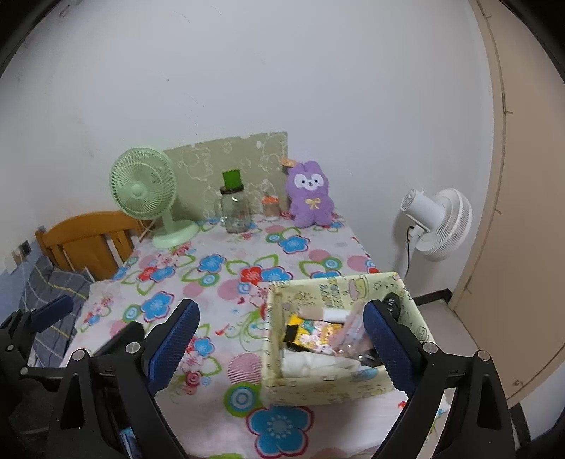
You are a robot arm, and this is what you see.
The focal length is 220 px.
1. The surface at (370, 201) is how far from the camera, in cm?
79.0
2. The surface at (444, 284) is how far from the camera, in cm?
108.5
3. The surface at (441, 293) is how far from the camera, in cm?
113.3
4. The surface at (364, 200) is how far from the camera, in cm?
78.5
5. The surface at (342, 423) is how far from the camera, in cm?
19.6
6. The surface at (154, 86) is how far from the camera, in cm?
51.3
